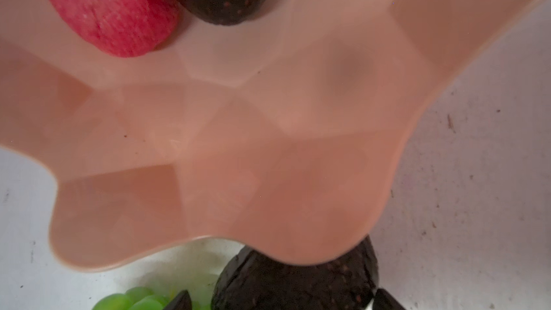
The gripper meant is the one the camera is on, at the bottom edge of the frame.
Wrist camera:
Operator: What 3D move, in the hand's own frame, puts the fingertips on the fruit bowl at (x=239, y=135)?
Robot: left: 0.019 m, up: 0.053 m, forward: 0.052 m
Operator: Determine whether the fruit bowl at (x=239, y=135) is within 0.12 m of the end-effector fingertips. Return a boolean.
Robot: true
